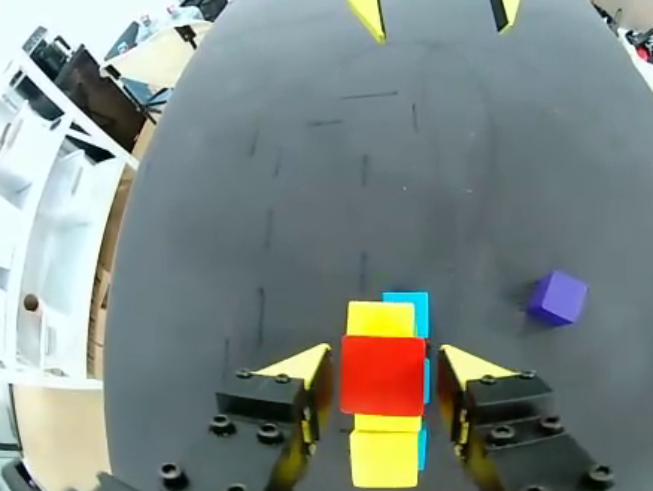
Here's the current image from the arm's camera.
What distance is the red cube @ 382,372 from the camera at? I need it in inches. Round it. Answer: Approx. 4 in
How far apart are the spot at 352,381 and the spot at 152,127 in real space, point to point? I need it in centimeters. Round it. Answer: Approx. 204 cm
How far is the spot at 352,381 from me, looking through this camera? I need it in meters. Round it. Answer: Approx. 0.11 m
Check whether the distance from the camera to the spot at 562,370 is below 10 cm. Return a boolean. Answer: False
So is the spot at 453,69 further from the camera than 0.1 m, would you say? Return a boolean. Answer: True
